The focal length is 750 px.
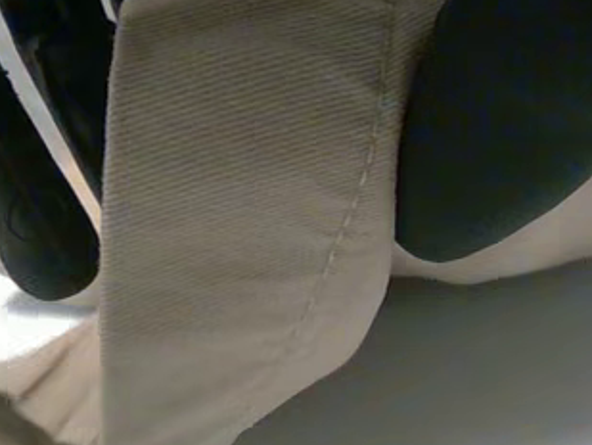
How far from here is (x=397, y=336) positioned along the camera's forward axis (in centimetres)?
30.7

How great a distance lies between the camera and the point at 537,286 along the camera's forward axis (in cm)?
31.1

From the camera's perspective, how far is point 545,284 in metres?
0.311

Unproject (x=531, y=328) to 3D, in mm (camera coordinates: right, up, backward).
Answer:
(89, -41, -289)

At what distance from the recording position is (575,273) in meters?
0.311

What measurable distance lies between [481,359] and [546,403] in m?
0.034

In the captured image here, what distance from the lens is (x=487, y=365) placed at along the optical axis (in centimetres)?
27.7

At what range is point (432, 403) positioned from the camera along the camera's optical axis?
10.51 inches

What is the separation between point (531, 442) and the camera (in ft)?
0.782

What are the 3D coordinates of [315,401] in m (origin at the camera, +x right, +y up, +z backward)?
(0.007, -0.069, -0.284)

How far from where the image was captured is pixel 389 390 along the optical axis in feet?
0.918

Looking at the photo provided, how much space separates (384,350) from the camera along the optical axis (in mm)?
301

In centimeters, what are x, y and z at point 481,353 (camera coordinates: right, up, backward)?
(6.9, -4.9, -28.3)
